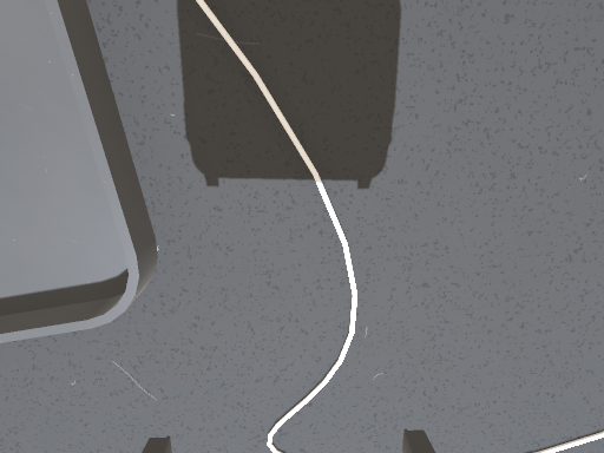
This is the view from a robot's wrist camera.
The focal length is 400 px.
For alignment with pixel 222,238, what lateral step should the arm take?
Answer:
3.6 cm left.
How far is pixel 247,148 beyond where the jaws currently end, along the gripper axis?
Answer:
~12.1 cm.
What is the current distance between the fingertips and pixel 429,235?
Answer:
~14.5 cm.
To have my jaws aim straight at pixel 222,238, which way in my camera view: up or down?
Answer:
Up.
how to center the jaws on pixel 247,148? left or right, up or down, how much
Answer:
2.0 cm left, 7.4 cm up.
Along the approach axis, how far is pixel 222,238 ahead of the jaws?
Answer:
~12.1 cm.
